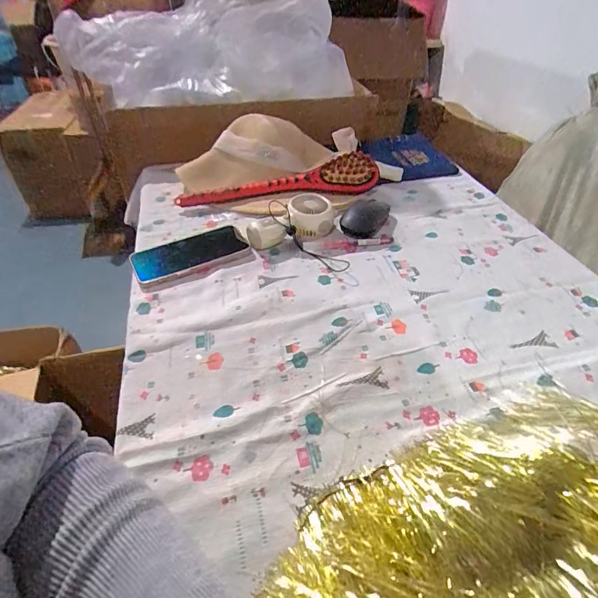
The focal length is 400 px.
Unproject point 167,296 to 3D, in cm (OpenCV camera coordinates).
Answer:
(-16.6, -0.3, 50.7)

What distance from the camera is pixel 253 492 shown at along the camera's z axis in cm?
32.5

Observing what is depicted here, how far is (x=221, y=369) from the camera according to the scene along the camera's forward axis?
1.384 feet

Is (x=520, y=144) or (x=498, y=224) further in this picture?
(x=520, y=144)

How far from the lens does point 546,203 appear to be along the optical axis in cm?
87.2

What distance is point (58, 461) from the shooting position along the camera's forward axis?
10.45 inches

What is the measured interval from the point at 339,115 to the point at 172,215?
0.48 meters

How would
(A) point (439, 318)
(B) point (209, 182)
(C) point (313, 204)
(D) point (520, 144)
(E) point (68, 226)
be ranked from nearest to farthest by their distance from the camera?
(A) point (439, 318), (C) point (313, 204), (B) point (209, 182), (D) point (520, 144), (E) point (68, 226)

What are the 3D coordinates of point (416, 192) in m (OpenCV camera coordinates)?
(0.208, -0.189, 0.713)

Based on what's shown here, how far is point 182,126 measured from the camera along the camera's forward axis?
88.8cm

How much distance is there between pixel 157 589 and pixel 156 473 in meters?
0.14

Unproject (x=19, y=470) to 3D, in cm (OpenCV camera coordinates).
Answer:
(-16.2, 10.0, 23.3)

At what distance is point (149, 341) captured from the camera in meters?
0.45

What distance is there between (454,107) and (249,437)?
191.2 cm

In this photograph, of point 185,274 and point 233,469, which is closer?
point 233,469

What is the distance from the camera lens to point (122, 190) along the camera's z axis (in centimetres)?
217.2

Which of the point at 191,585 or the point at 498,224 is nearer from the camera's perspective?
the point at 191,585

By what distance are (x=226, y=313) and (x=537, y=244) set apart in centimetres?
46.0

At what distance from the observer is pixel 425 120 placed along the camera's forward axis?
1318 millimetres

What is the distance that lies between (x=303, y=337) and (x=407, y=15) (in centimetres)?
105.0

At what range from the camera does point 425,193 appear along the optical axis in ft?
2.34

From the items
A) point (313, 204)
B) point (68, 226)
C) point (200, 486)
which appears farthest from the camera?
point (68, 226)

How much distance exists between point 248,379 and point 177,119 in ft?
2.19
